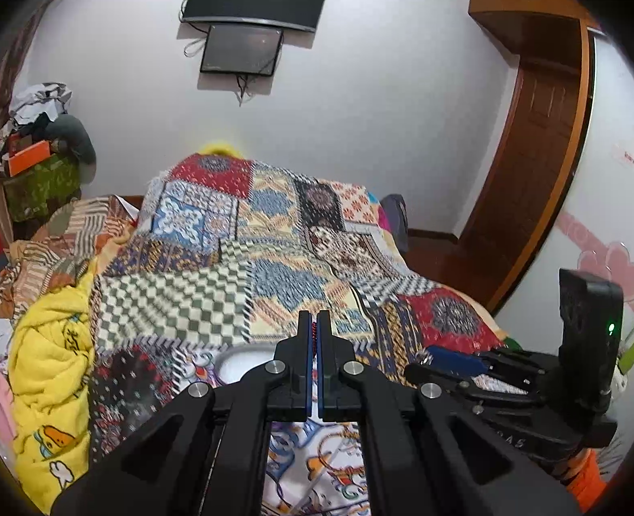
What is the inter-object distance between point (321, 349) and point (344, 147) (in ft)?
5.081

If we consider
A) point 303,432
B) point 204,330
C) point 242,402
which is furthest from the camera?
point 204,330

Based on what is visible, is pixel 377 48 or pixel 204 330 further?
pixel 377 48

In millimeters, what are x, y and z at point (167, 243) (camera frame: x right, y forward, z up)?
(-314, 456, 30)

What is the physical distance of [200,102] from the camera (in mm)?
1057

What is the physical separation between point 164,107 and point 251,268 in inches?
50.80

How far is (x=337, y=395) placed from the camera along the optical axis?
7.1 centimetres

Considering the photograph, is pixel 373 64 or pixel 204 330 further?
pixel 373 64

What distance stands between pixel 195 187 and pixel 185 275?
0.350 metres

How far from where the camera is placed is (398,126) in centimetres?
141.9

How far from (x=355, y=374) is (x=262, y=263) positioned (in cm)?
34.5

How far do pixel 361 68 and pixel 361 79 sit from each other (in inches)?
2.87

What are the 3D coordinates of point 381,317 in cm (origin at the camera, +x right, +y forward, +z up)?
(9.7, 35.9, -8.9)

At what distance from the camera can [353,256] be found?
655 millimetres

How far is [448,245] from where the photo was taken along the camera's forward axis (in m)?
2.101

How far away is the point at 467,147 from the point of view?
5.306 ft

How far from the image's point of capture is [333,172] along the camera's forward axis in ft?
5.060

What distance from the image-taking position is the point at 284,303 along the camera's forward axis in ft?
1.103

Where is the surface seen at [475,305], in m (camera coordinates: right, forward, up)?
(0.327, 0.430, -0.099)

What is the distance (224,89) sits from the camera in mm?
1051

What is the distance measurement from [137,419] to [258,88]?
144.4 centimetres

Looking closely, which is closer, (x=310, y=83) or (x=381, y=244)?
(x=381, y=244)

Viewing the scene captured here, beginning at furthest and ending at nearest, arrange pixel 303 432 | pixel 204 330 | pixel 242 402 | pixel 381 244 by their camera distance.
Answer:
pixel 381 244 → pixel 204 330 → pixel 303 432 → pixel 242 402
